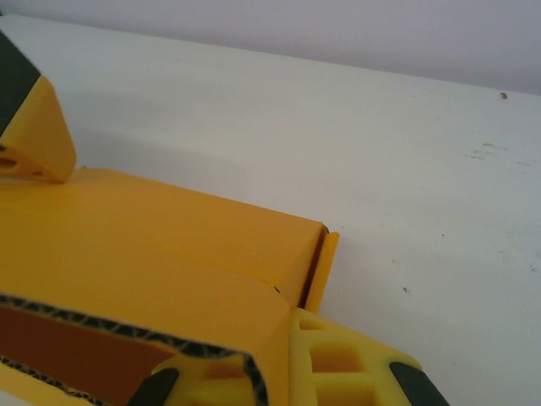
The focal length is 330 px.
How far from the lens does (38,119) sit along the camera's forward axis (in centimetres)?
9.7

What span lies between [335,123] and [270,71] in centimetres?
13.5

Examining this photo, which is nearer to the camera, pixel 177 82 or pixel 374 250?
pixel 374 250

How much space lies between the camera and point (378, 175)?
264mm

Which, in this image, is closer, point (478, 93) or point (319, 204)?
point (319, 204)

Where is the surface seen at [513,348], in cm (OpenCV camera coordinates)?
(12.1, 7.3, 16.4)

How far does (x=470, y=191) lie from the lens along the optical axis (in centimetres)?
25.3

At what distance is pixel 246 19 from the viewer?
426 millimetres

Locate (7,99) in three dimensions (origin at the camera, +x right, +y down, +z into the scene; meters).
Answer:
(-0.074, -0.029, 0.091)

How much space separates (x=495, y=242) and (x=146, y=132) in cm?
28.9

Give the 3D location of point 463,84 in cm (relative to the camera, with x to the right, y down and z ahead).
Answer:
(22.9, -14.2, 39.1)

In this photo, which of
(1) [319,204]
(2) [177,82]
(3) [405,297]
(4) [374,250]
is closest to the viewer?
(3) [405,297]

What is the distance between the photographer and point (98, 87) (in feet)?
1.195

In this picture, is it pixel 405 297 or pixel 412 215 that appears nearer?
pixel 405 297

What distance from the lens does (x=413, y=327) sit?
170mm

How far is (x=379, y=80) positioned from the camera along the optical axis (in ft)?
1.298

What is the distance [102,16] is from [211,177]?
1.385 feet

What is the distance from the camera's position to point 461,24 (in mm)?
347

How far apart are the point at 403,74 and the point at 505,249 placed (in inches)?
10.65

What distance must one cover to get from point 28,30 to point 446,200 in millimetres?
613

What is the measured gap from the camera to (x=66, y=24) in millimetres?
515

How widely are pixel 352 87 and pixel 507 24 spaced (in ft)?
0.533

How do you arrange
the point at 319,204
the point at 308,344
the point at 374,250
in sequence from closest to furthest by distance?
the point at 308,344, the point at 374,250, the point at 319,204
